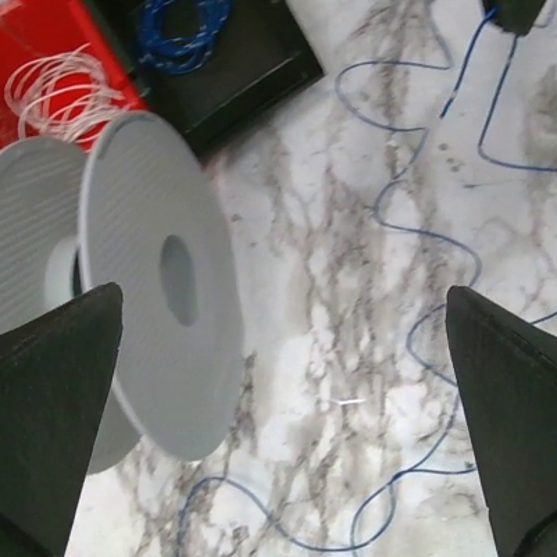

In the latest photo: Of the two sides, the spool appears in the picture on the left.
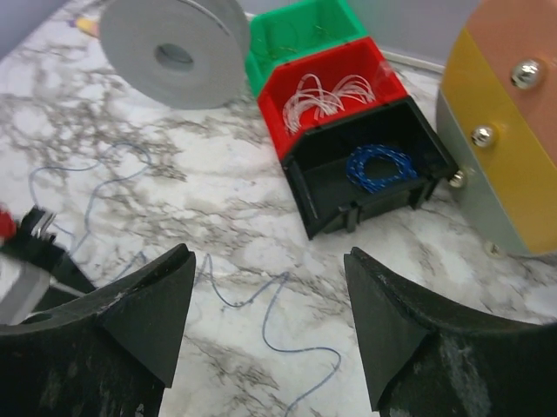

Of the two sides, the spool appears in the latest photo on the left.
